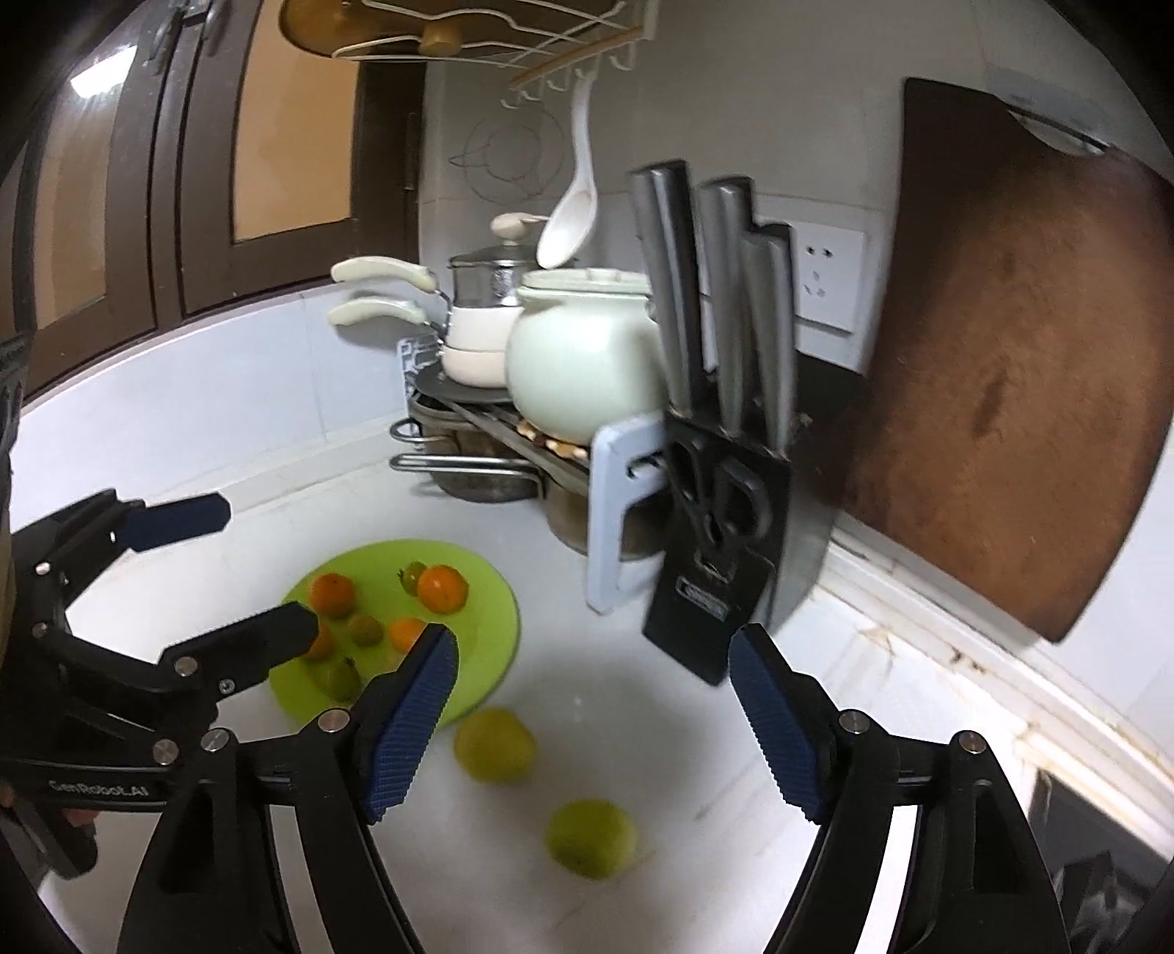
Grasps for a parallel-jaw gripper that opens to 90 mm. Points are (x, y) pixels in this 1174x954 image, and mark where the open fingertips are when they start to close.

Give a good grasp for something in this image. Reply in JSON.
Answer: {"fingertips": [[529, 834], [648, 851]]}

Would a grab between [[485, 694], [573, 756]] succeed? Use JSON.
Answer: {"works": false, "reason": "slips"}

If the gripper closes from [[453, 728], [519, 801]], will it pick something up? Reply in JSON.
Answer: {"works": true}

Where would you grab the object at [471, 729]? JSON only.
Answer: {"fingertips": [[449, 744], [544, 773]]}

